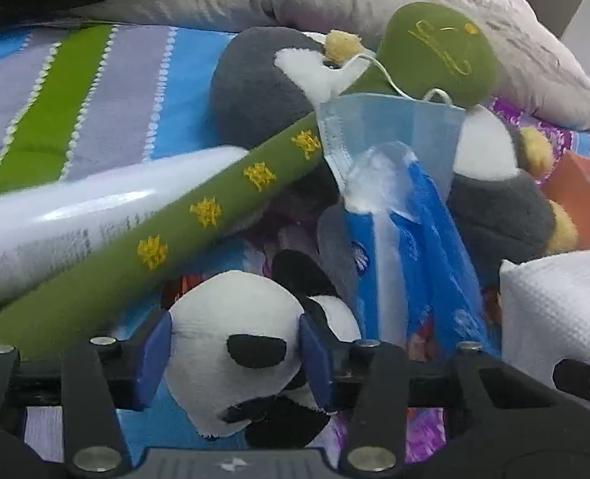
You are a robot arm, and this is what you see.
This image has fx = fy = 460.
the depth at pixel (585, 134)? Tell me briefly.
About 70.6 cm from the camera.
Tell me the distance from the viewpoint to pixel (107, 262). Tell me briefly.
Around 22.1 cm.
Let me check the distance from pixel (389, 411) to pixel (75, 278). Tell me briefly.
Straight line: 18.6 cm.
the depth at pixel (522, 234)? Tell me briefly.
Approximately 32.0 cm.
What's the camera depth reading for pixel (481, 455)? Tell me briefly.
6.1 cm, roughly.
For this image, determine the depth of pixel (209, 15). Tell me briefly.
Somewhere near 44.9 cm.
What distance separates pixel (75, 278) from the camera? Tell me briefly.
It's 21.4 cm away.
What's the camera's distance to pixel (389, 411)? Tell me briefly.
I'd say 7.7 cm.
